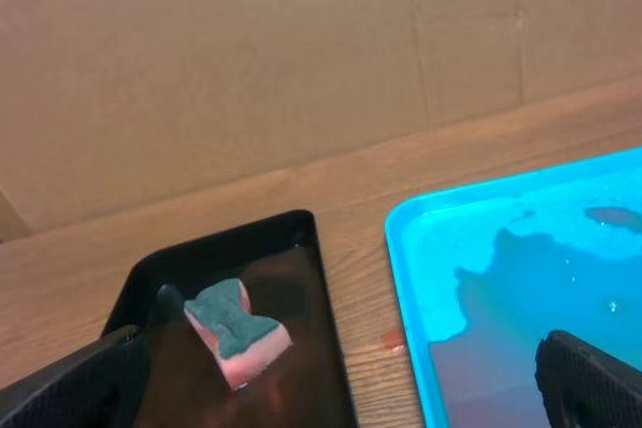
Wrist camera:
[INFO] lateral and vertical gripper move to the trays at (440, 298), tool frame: right 75 mm / down 133 mm
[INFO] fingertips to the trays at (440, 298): 237 mm
